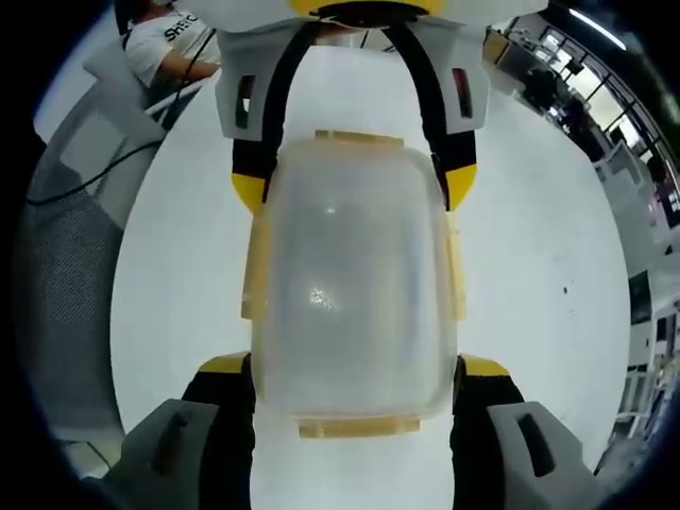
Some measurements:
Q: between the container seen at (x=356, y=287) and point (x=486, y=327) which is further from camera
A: point (x=486, y=327)
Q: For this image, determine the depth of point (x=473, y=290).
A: 19.0 cm
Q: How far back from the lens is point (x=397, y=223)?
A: 15.5 cm
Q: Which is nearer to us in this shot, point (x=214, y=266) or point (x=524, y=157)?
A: point (x=214, y=266)
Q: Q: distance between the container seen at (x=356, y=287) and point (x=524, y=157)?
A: 37.9 cm
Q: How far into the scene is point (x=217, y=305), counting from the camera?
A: 16.3 cm
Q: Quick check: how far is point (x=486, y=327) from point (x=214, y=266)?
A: 25.8 cm
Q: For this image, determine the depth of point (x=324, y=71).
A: 27.1 cm
